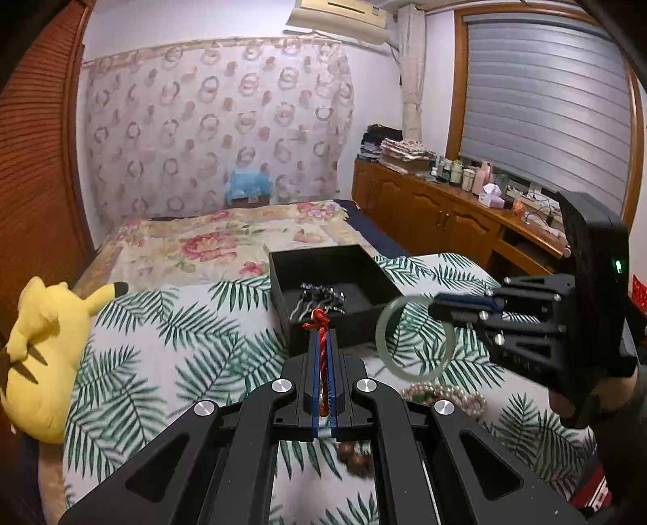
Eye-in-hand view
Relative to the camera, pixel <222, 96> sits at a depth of 56.7in.
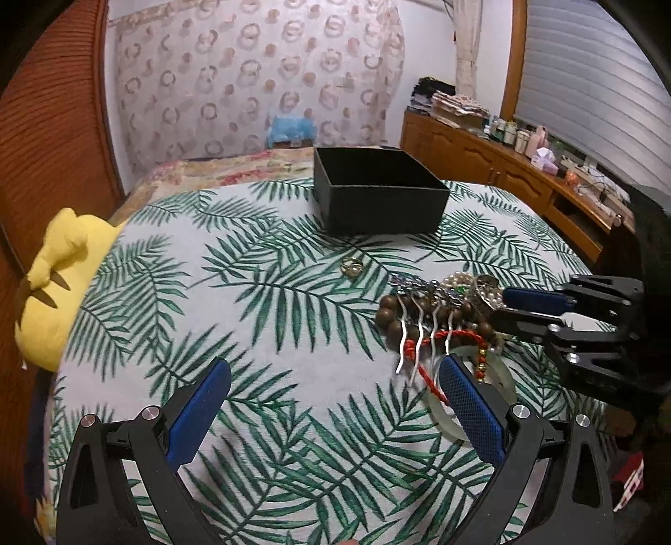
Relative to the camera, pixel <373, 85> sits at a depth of 63.5in.
